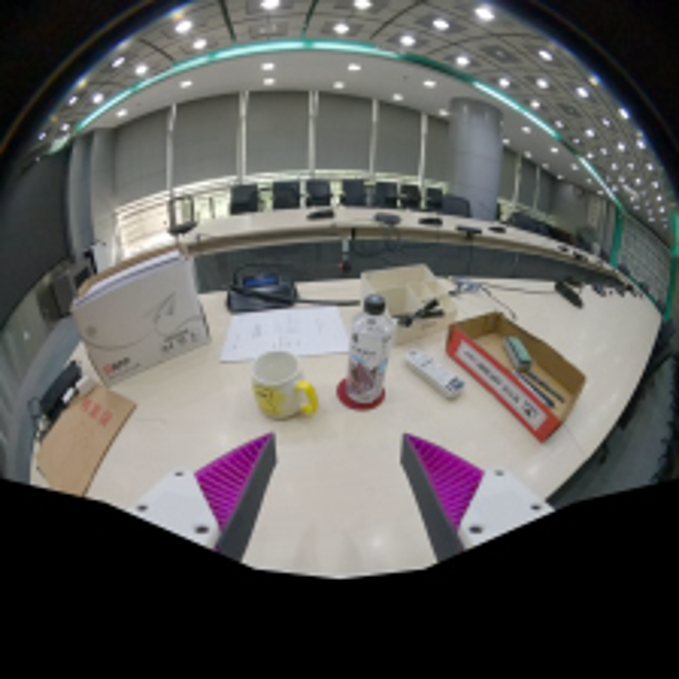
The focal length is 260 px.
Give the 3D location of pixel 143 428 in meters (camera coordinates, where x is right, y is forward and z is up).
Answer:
(-0.373, 0.372, -0.172)

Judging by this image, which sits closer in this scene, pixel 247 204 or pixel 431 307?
pixel 431 307

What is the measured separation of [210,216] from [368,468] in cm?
515.8

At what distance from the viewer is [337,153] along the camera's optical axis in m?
4.28

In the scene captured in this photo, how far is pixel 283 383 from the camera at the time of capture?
390mm

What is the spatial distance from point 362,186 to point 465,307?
453.4cm

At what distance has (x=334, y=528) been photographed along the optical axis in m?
0.28

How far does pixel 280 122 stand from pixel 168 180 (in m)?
2.34

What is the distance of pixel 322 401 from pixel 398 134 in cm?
598.5

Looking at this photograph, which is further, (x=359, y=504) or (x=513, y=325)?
(x=513, y=325)

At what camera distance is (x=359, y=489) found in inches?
13.03

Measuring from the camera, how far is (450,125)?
3.23 m

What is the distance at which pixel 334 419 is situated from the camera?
1.437 feet

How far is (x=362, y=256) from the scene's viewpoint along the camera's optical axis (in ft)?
6.35

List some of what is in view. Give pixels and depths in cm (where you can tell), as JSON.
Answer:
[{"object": "clear plastic water bottle", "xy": [368, 347]}, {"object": "pale table", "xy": [334, 456], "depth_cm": 37.8}, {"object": "dark bag", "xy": [262, 289], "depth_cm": 74.2}, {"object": "yellow mug", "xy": [280, 386], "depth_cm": 39.1}, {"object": "white box", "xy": [137, 313], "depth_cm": 43.4}, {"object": "orange tray", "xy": [516, 371]}]

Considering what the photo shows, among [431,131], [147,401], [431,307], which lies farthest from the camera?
[431,131]

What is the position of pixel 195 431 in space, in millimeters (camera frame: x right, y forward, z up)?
(-254, 390, -164)

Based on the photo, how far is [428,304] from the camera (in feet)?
1.93
